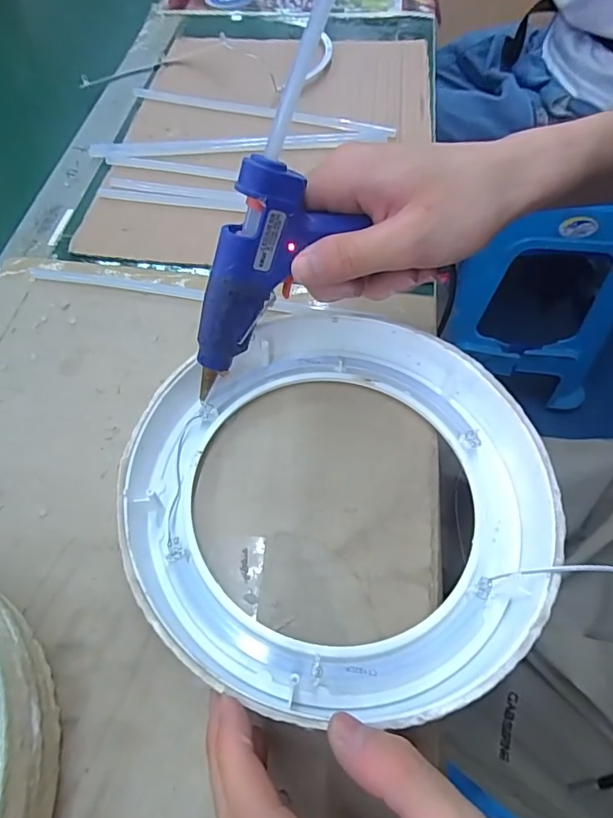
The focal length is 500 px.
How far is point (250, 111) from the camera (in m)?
0.464
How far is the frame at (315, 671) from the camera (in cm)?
26.6
